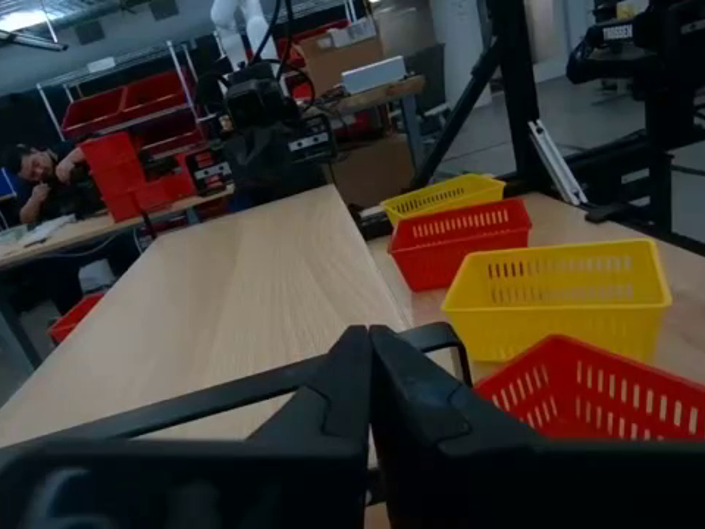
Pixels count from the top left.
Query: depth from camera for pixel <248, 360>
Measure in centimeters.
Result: 20.7 centimeters.
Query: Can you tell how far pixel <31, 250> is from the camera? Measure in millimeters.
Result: 2162 millimeters.
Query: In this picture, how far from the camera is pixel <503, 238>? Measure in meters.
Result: 0.517 meters.
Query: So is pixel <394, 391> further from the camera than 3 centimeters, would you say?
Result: Yep.
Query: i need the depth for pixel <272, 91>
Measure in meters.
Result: 0.560 meters.
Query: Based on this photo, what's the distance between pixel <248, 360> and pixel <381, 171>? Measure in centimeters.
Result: 247.0 centimeters.
